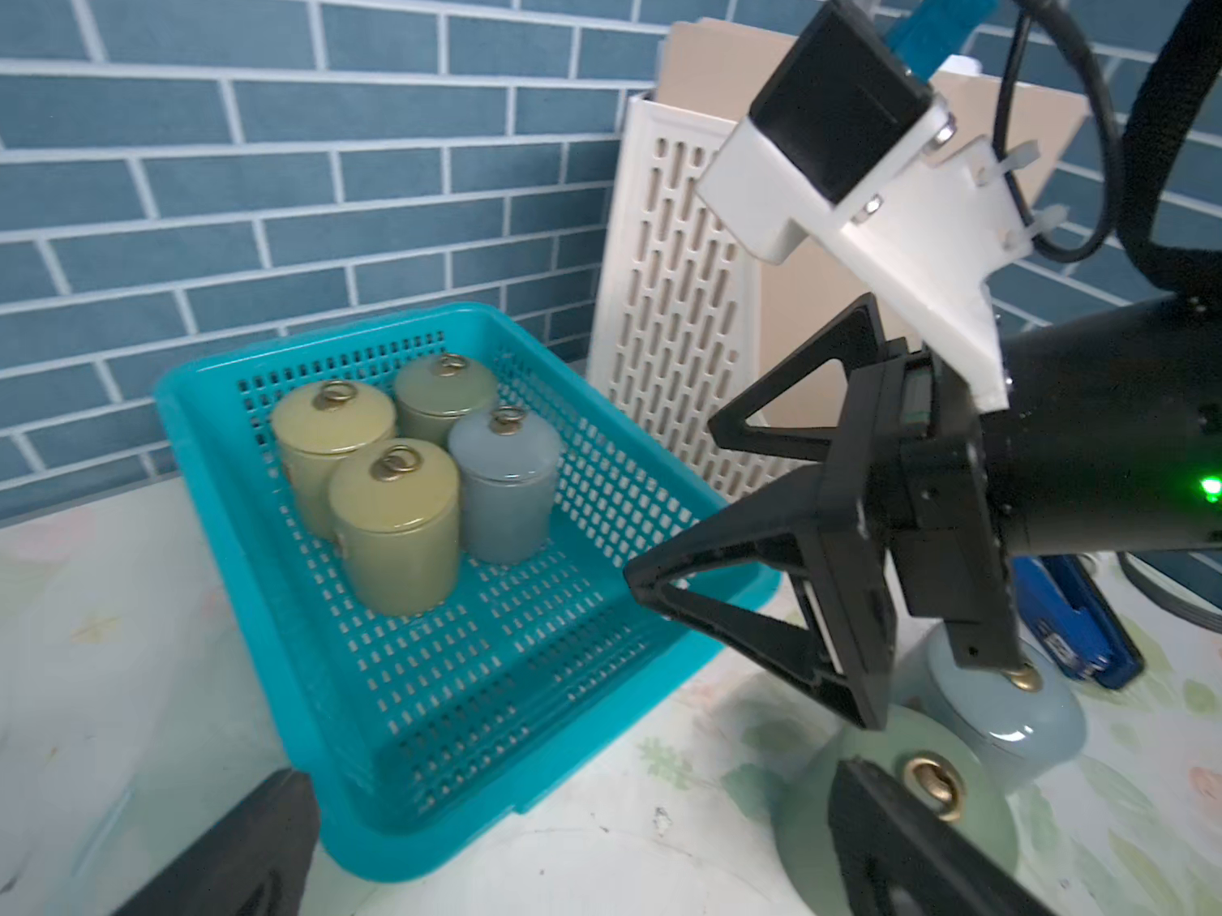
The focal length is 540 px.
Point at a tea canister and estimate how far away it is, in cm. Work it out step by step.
Position in the image: (397, 481)
Edge pixels: (392, 439), (397, 615)
Size in pixels = sqrt((397 - 392)**2 + (615 - 439)**2) = 176 px
Actual size ~ 11.1 cm
Distance = focal length * actual size / size in pixels = 540 * 11.1 / 176 = 34.1 cm
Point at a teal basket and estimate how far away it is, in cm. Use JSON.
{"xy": [440, 715], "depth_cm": 33.4}
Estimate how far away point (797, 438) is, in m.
0.211
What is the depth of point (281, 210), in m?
0.409
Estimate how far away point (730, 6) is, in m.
0.529
